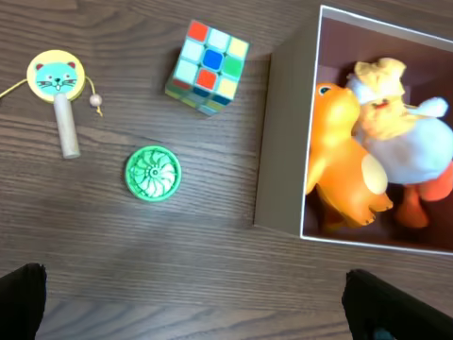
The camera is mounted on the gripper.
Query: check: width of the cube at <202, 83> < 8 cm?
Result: Yes
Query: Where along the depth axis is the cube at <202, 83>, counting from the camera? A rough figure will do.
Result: ~26 cm
